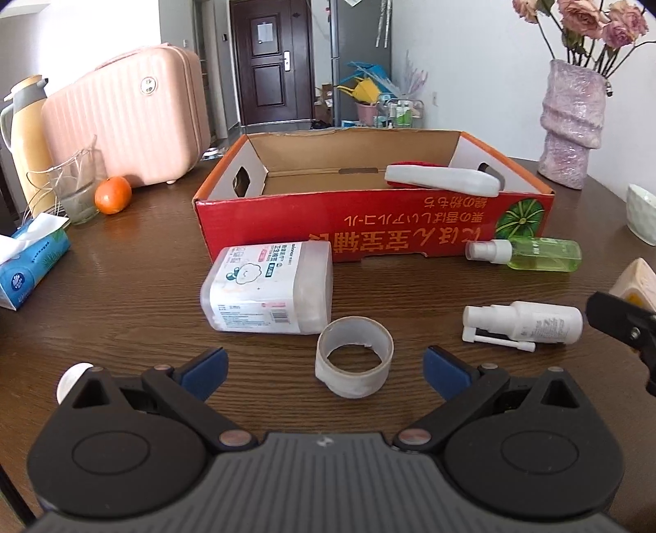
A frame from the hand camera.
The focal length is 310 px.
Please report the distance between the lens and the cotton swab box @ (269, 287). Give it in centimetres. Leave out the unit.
18.2
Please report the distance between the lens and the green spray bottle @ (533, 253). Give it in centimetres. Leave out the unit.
23.1
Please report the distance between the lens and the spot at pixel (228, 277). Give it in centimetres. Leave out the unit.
19.2
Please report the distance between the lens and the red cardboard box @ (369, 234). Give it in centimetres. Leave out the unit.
24.5
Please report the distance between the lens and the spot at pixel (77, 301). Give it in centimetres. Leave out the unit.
23.8
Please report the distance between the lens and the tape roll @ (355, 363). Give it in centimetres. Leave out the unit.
18.9
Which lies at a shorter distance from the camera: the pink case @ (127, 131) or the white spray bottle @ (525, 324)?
white spray bottle
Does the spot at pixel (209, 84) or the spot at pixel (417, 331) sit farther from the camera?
spot at pixel (209, 84)
